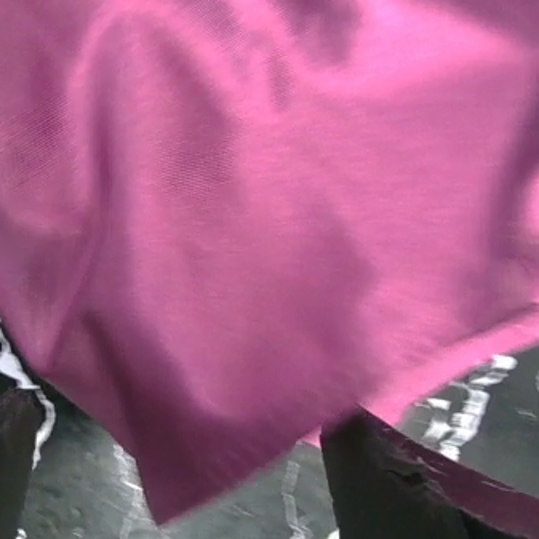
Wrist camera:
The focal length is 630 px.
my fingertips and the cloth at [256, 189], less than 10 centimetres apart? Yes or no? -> Yes.
